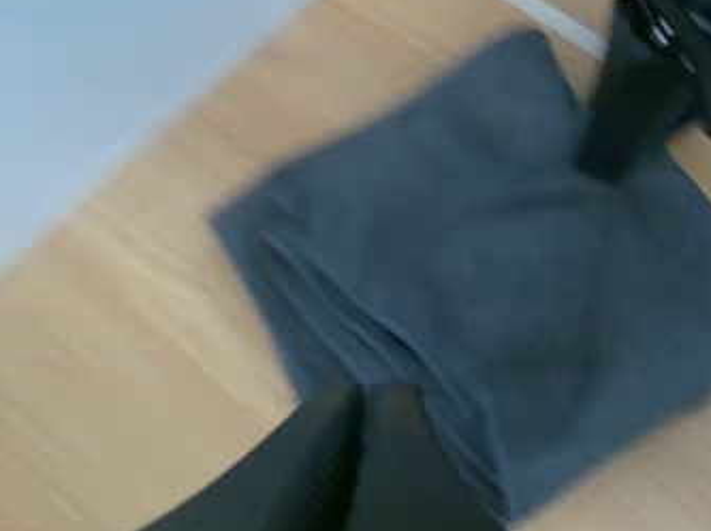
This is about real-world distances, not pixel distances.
point (293,45) to point (554,276) dist	0.193 m.
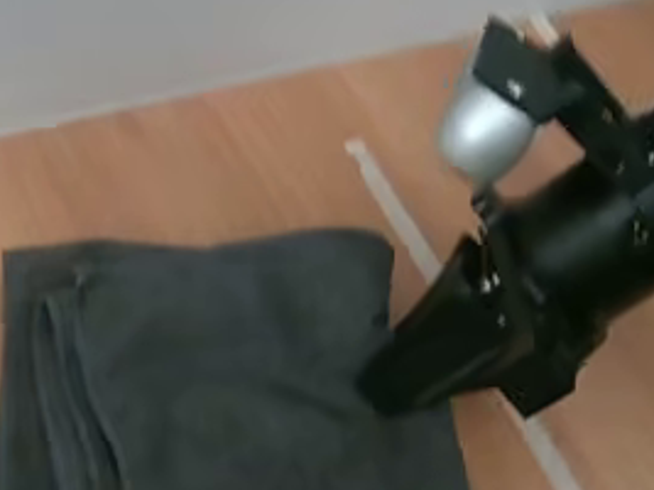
point (131,464) to point (647,20) dist	0.451 m.
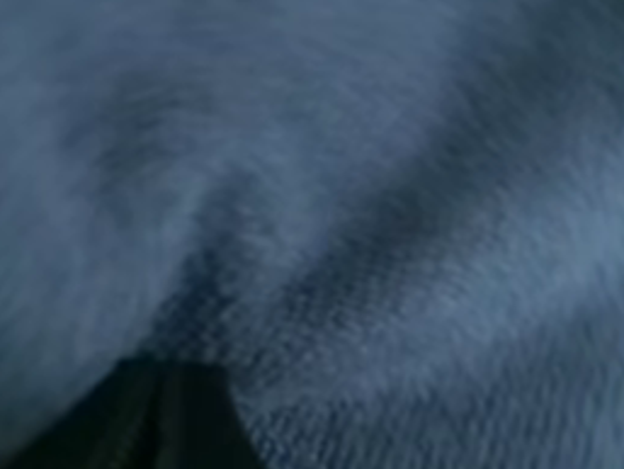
point (617,302) to point (518,166) dist	0.029 m.
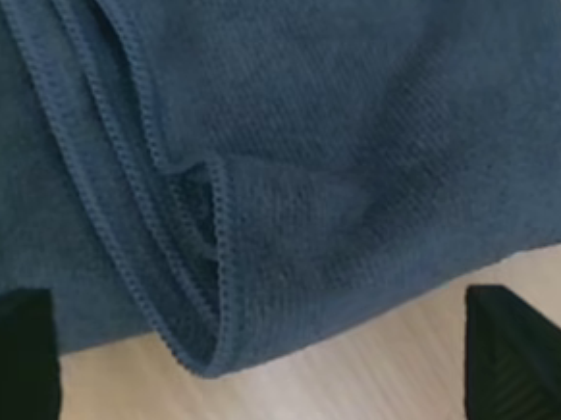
point (278,66) to point (413,328) dist	0.091 m.
